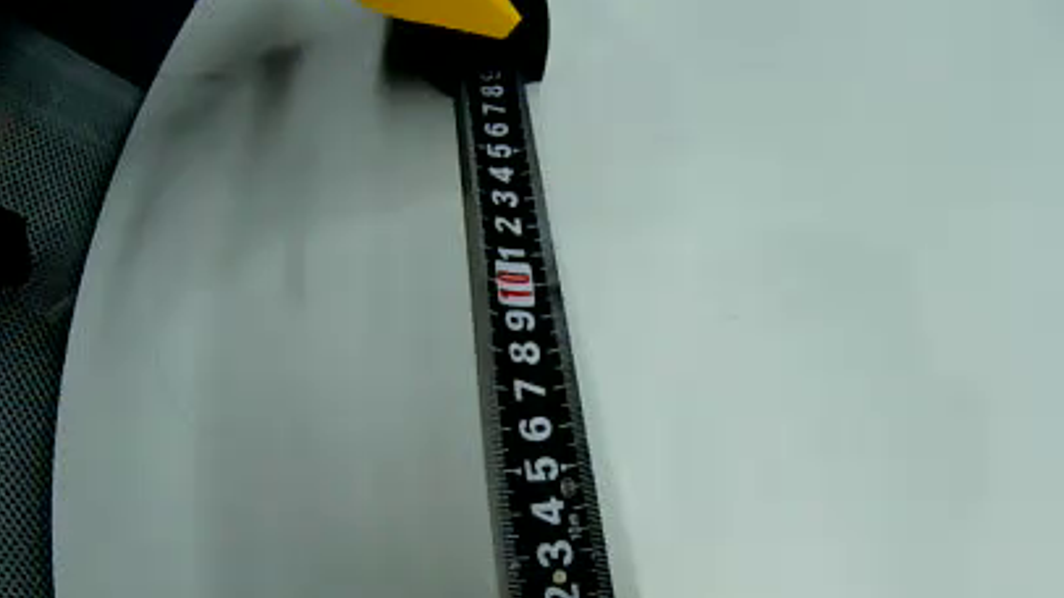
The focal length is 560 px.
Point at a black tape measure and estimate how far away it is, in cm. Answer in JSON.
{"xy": [546, 504], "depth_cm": 11.8}
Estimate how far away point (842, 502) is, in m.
0.136
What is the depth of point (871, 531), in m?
0.133
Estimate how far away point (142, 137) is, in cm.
20.3
